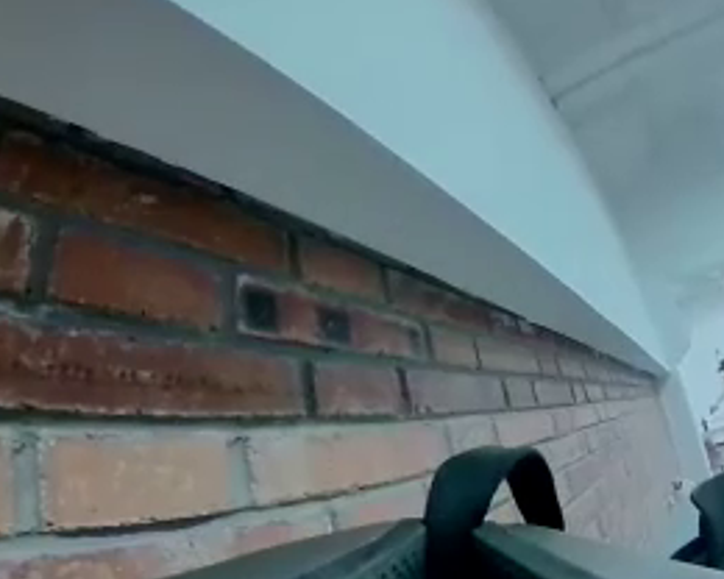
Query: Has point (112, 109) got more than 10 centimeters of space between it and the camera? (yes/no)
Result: yes
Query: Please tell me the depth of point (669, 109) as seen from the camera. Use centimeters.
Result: 229.9
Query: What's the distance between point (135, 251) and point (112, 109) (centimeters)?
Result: 8.9
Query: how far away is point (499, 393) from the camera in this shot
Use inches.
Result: 21.7
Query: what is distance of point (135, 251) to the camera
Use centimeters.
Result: 25.8
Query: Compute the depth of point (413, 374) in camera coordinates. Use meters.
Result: 0.424
